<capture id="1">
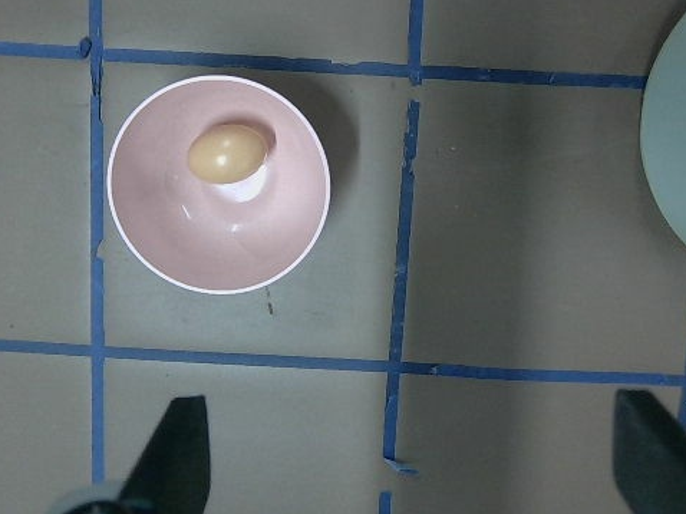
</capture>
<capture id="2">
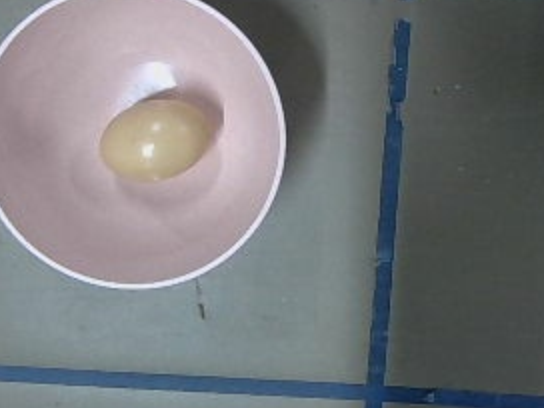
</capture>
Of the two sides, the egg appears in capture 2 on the left.
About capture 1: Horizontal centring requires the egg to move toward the right.
